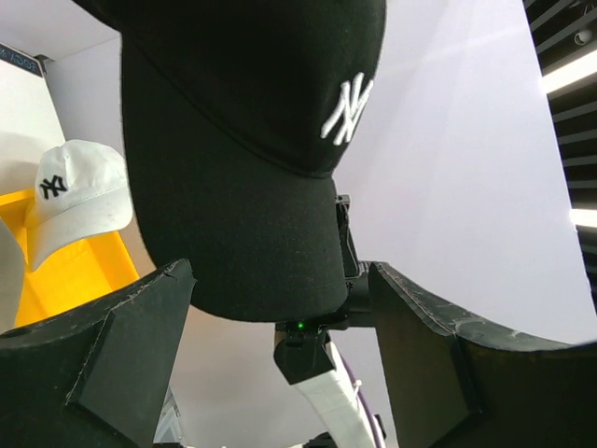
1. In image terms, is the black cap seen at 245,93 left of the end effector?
yes
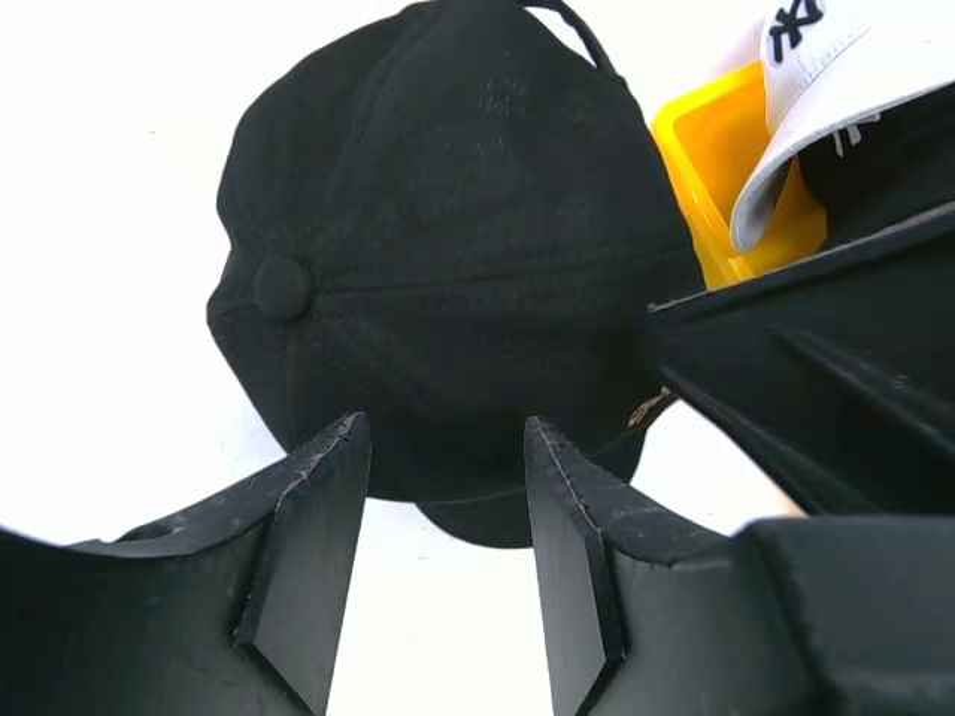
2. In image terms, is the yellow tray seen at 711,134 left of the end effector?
no
